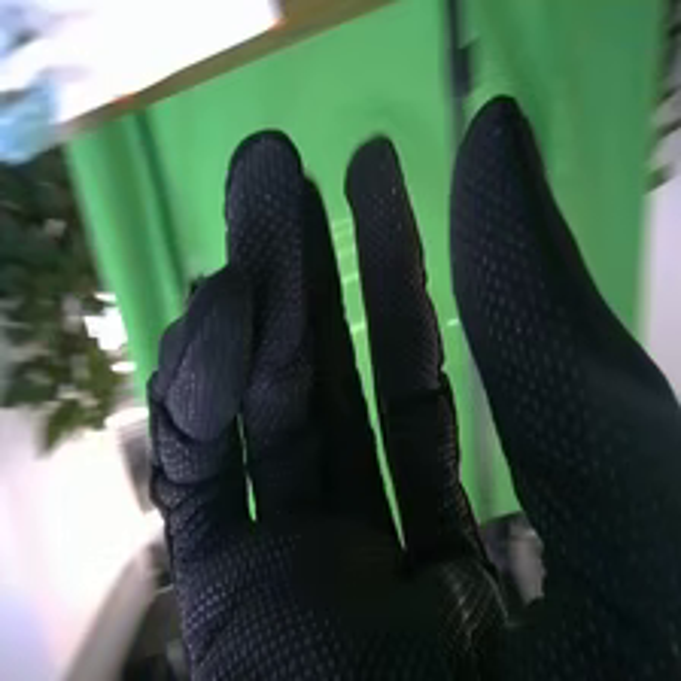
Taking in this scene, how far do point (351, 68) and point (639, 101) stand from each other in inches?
36.86

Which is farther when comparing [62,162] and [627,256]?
[62,162]

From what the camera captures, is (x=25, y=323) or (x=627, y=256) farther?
(x=25, y=323)

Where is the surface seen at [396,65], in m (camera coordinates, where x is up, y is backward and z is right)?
(0.510, -1.138, 0.176)

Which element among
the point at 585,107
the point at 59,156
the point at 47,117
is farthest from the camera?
the point at 59,156

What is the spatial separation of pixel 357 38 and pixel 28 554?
10.160ft

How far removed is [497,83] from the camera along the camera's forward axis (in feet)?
3.69

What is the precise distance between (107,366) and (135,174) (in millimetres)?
1962

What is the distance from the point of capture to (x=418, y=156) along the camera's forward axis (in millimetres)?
1193

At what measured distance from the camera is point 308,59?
44.24 inches

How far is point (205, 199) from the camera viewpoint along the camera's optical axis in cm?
123.6

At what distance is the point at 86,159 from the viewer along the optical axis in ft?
3.75

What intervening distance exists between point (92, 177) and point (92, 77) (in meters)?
1.10

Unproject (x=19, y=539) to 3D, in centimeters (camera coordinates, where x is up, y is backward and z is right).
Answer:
(-81.7, -246.1, -233.5)

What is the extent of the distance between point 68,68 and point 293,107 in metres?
0.96

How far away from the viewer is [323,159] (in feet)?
3.88

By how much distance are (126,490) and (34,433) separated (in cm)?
107.2

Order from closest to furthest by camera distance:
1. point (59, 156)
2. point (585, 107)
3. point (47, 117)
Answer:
point (47, 117) → point (585, 107) → point (59, 156)

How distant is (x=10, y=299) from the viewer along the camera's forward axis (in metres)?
2.33

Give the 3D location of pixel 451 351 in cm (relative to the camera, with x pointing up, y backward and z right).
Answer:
(-2.8, -129.6, 40.7)

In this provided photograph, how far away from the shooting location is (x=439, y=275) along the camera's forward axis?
126.0 cm

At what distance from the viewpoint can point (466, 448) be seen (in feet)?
4.46
